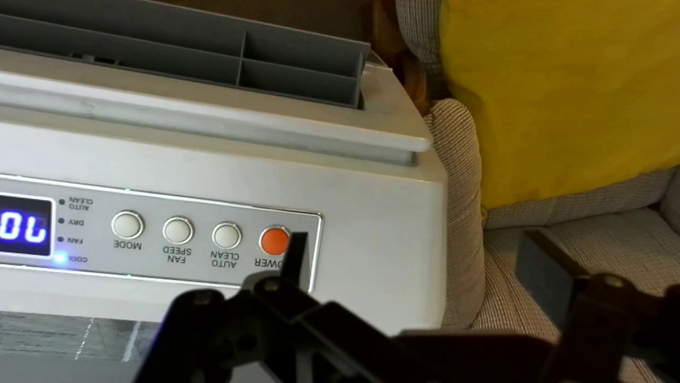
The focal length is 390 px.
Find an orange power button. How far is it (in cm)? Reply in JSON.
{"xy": [275, 241], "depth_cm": 22.1}
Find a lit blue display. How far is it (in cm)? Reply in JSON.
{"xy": [24, 225], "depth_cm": 20.2}
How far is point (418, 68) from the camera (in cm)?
52.6
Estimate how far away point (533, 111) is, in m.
0.507
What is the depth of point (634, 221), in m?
0.718
